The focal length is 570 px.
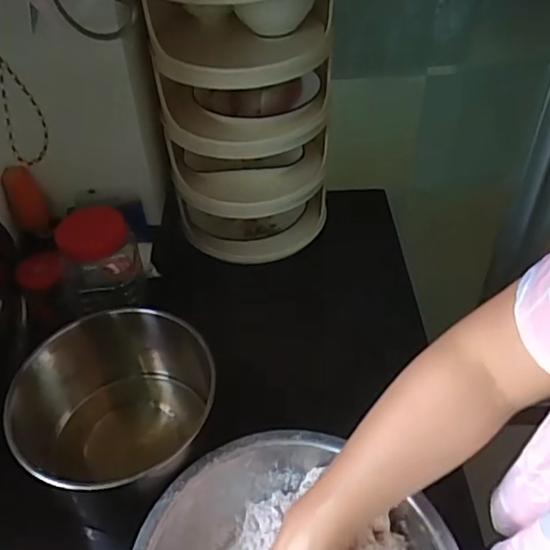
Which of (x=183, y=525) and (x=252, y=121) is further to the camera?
(x=252, y=121)

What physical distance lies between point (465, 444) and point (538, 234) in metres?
0.905

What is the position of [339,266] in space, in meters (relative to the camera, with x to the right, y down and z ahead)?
(0.104, -0.015, 0.941)

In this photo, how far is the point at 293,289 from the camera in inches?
36.53

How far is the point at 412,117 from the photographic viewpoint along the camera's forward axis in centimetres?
100.9

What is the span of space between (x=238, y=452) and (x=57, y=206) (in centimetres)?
45.4

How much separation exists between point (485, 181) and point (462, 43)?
0.303 metres

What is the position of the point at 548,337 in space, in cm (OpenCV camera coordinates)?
(16.7, 3.7, 36.5)

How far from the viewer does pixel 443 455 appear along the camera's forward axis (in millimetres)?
444

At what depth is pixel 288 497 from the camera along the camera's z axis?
1.941 ft

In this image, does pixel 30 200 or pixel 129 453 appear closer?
pixel 129 453

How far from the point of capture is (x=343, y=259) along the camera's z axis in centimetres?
94.1

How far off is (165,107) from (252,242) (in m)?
0.244

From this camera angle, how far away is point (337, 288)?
94.4 centimetres

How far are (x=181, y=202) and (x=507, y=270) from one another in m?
0.745

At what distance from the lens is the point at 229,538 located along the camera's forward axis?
59.8cm

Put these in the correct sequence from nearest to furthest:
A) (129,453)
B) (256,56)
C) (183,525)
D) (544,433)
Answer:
1. (544,433)
2. (183,525)
3. (129,453)
4. (256,56)

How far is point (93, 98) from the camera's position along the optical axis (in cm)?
64.8

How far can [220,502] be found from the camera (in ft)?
1.978

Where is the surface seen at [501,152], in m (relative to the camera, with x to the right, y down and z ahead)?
(0.447, -0.244, 1.151)

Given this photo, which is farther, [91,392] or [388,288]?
[388,288]

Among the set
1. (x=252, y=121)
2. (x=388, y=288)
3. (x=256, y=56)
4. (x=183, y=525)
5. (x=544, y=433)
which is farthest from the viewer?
(x=388, y=288)

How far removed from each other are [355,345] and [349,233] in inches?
7.53
